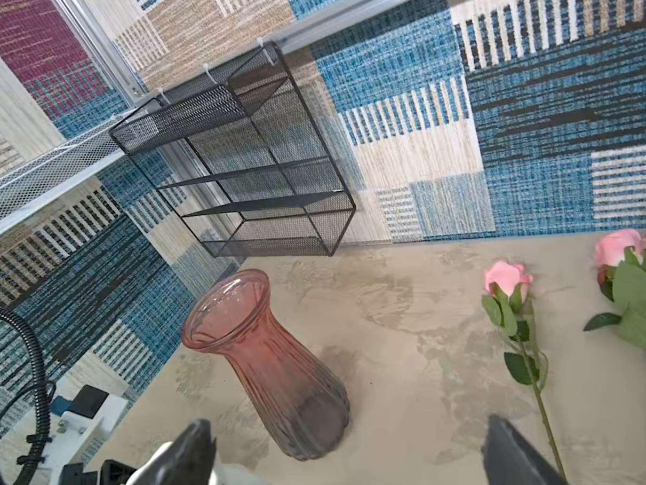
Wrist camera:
Prompt: If the gripper's shell got scuffed by the vase, which side, left or right in the camera's view, would the scuff most likely be on?
Response: left

Prompt: If the camera image were accidentally flipped horizontally twice, which side of the gripper would the vase be on, right or left?
Response: left

